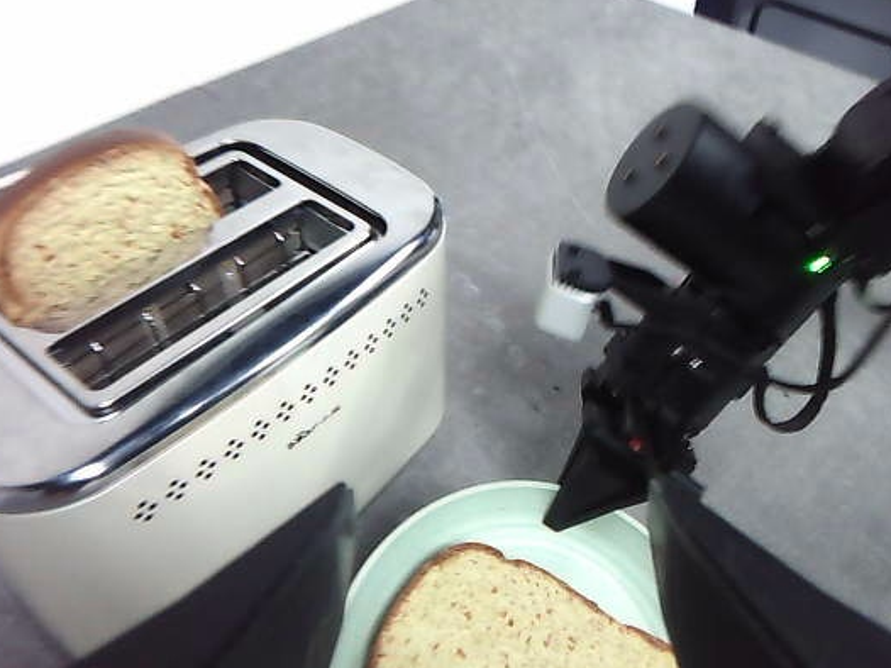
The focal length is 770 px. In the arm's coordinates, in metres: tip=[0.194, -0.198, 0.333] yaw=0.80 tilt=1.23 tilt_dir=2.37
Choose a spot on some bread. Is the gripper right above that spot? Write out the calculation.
Bread: pixel (485, 638)
Where the gripper would land: below the picture
Error right in the picture ≈ -0.007 m
Error up in the picture ≈ 0.108 m
Picture right, in the arm's axes = (cos(yaw), sin(yaw)) = (cos(0.80), sin(0.80)) = (0.697, 0.717)
Picture up, in the arm's axes = (-sin(yaw), cos(yaw)) = (-0.717, 0.697)
Move = error right * picture right + error up * picture up = -0.007 * (0.697, 0.717) + 0.108 * (-0.717, 0.697) = (-0.082, 0.070) m
Goal = tip + move = (0.194, -0.198) + (-0.082, 0.070) = (0.112, -0.128) m
Length of the move = sqrt((-0.082)^2 + 0.070^2) = 0.108 m
Lined up (within 0.02 m)? 0.108 >= 0.02, so no
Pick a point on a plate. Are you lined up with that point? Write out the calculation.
Plate: pixel (602, 556)
Where the gripper would land: below the picture
Error right in the picture ≈ 0.057 m
Error up in the picture ≈ 0.168 m
Picture right, in the arm's axes = (cos(yaw), sin(yaw)) = (cos(0.80), sin(0.80)) = (0.697, 0.717)
Picture up, in the arm's axes = (-sin(yaw), cos(yaw)) = (-0.717, 0.697)
Move = error right * picture right + error up * picture up = 0.057 * (0.697, 0.717) + 0.168 * (-0.717, 0.697) = (-0.081, 0.158) m
Goal = tip + move = (0.194, -0.198) + (-0.081, 0.158) = (0.113, -0.040) m
Length of the move = sqrt((-0.081)^2 + 0.158^2) = 0.178 m
Lined up (within 0.02 m)? 0.178 >= 0.02, so no
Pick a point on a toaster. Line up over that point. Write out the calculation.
Toaster: pixel (136, 443)
Where the gripper would land: below the picture
Error right in the picture ≈ -0.135 m
Error up in the picture ≈ 0.113 m
Picture right, in the arm's axes = (cos(yaw), sin(yaw)) = (cos(0.80), sin(0.80)) = (0.697, 0.717)
Picture up, in the arm's axes = (-sin(yaw), cos(yaw)) = (-0.717, 0.697)
Move = error right * picture right + error up * picture up = -0.135 * (0.697, 0.717) + 0.113 * (-0.717, 0.697) = (-0.175, -0.018) m
Goal = tip + move = (0.194, -0.198) + (-0.175, -0.018) = (0.019, -0.216) m
Length of the move = sqrt((-0.175)^2 + (-0.018)^2) = 0.176 m
Lined up to begin with (within 0.02 m)? 0.176 >= 0.02, so no
